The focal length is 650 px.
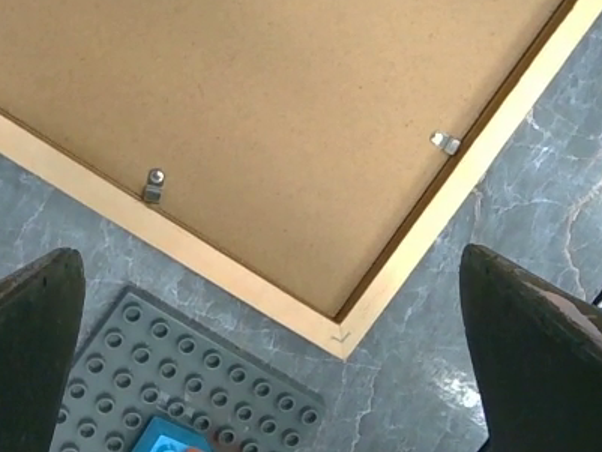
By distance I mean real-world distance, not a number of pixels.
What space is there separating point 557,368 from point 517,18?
26.6 centimetres

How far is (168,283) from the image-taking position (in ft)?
1.082

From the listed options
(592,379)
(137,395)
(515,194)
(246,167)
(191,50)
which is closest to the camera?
(592,379)

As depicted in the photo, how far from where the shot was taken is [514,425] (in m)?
0.118

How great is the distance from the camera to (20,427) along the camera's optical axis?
112 millimetres

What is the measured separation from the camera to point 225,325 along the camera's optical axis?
0.344 metres

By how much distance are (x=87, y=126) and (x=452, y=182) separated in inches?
7.08

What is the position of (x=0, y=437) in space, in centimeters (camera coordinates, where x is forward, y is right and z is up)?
(10.5, -4.9, -3.4)

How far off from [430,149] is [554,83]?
82 millimetres

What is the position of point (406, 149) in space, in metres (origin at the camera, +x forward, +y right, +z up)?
(0.330, 0.053, 0.039)

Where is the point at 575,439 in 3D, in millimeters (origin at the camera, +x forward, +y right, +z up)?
(95, 39, -30)

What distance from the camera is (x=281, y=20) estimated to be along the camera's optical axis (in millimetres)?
297

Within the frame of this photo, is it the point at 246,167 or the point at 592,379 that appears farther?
the point at 246,167

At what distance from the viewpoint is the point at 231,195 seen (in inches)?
12.41

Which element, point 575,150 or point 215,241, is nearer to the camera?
point 215,241

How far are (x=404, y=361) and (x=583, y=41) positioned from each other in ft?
0.658

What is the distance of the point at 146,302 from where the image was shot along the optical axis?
1.055ft

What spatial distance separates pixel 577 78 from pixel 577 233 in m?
0.089

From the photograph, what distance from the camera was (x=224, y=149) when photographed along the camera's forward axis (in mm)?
308

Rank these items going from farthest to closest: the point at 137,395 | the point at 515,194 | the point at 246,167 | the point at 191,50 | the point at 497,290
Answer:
the point at 515,194
the point at 137,395
the point at 246,167
the point at 191,50
the point at 497,290

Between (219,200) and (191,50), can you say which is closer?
(191,50)

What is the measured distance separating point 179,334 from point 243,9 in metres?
0.162

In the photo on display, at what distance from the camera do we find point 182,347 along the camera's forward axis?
33.2 cm
